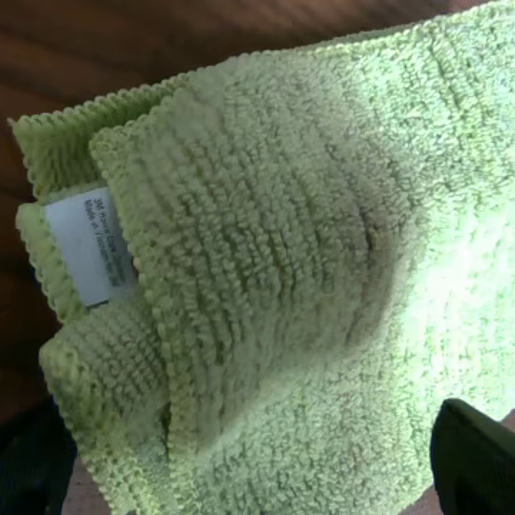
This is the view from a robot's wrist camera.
[request] What lateral offset do the fingertips have to make up to be aligned with the white label in cm? A rough figure will do. Spell it out.
[reply] left three centimetres
[request] How far back from the lens is the green cloth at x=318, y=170 in cm? A rough figure will do. Spell it out.
[reply] nine centimetres
[request] The white label — depth in cm? A rough figure will do. Spell it out.
[reply] nine centimetres
[request] The green cloth, left of the hand or right of it?
[reply] right
